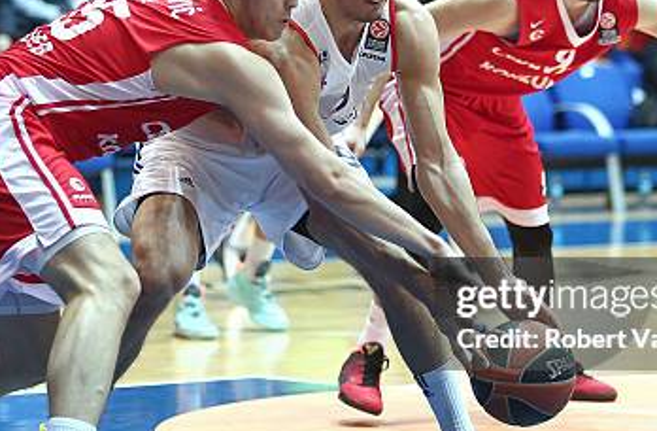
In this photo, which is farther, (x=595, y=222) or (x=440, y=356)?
(x=595, y=222)

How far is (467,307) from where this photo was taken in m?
5.80

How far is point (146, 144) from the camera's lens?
20.9 ft

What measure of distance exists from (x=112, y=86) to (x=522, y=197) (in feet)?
9.95

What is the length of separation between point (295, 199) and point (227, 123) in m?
0.30

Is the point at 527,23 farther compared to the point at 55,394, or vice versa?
the point at 527,23

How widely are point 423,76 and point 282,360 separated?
309 cm

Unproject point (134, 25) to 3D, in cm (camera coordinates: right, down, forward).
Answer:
(-50, -49, 563)

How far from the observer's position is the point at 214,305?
1139cm

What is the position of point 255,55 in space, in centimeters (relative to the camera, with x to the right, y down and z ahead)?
(-18, -41, 550)

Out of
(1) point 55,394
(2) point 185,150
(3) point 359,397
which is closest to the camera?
(1) point 55,394

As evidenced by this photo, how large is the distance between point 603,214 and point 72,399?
11.9 m

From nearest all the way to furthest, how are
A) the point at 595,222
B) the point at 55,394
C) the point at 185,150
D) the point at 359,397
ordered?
1. the point at 55,394
2. the point at 185,150
3. the point at 359,397
4. the point at 595,222

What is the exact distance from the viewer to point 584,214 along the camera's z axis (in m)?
16.9

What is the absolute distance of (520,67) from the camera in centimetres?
817

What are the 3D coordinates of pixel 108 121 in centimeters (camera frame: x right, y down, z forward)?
(-58, -25, 574)

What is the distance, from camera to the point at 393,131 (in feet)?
27.9

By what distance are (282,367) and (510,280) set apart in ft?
10.4

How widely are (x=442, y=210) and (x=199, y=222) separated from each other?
2.33ft

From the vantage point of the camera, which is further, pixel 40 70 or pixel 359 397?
pixel 359 397

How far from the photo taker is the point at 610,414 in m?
7.61

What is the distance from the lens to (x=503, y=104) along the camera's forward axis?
8.39 m

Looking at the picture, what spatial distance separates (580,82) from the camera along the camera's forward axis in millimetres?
17221
